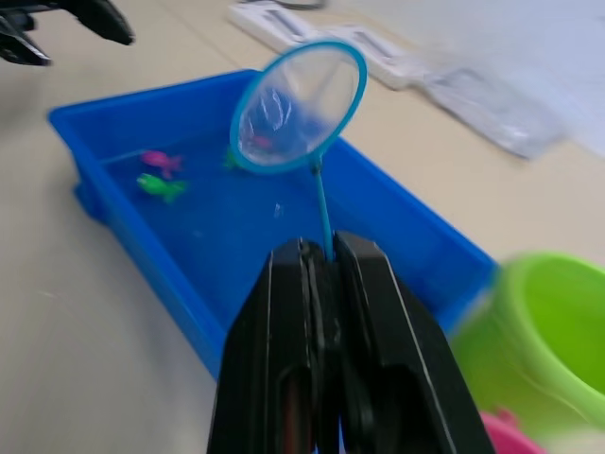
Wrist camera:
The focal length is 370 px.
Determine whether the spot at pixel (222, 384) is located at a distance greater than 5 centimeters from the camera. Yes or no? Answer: Yes.
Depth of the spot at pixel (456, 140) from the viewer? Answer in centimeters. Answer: Somewhere near 54.4 centimeters.
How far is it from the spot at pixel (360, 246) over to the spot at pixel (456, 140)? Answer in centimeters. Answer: I'd say 52.7 centimeters.
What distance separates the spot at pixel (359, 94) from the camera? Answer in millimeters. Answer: I'd estimate 188 millimeters.
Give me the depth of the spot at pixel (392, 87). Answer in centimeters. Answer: I'd say 62.5 centimeters.
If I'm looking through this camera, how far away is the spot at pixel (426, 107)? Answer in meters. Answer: Close to 0.597 meters.
